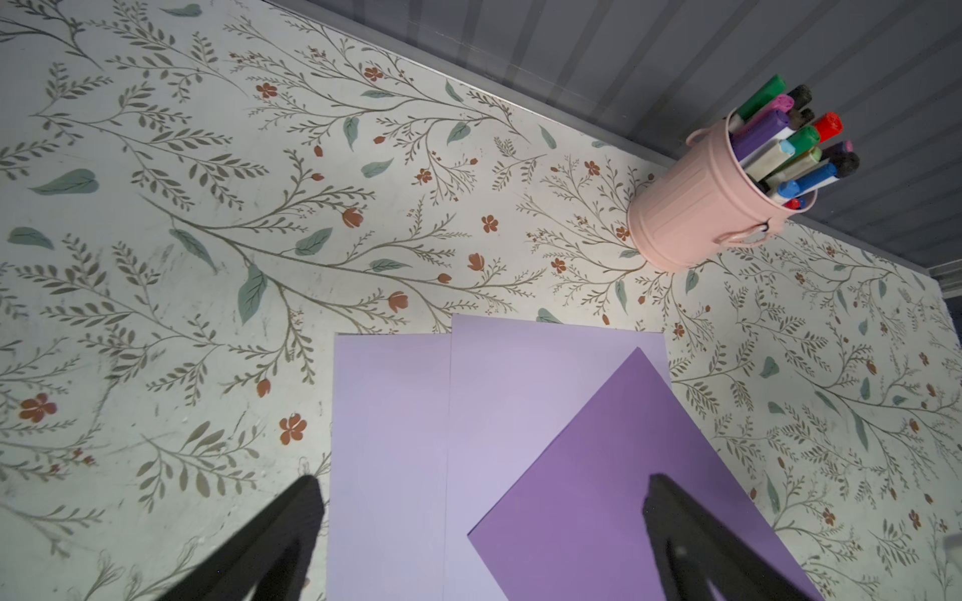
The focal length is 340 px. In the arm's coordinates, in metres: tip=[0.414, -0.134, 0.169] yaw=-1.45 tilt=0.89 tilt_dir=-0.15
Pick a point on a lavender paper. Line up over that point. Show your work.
Lavender paper: at (390, 442)
Spot straight below the gripper: (409, 460)
Gap right in the image ~ -0.014 m
Gap up in the image ~ 0.011 m
Image right, in the arm's axes = (cos(yaw), sin(yaw)) = (cos(-1.45), sin(-1.45)) = (0.121, -0.993)
Image up, in the arm's axes = (-sin(yaw), cos(yaw)) = (0.993, 0.121)
Move = gap right * image right + gap up * image up = -0.014 * (0.121, -0.993) + 0.011 * (0.993, 0.121) = (0.009, 0.015) m
New position = tip + move = (0.414, -0.134) + (0.009, 0.015) = (0.423, -0.119) m
Distance to move = sqrt(0.009**2 + 0.015**2) = 0.017 m
Lined up before the move (within 0.02 m)? 0.017 < 0.02, so yes
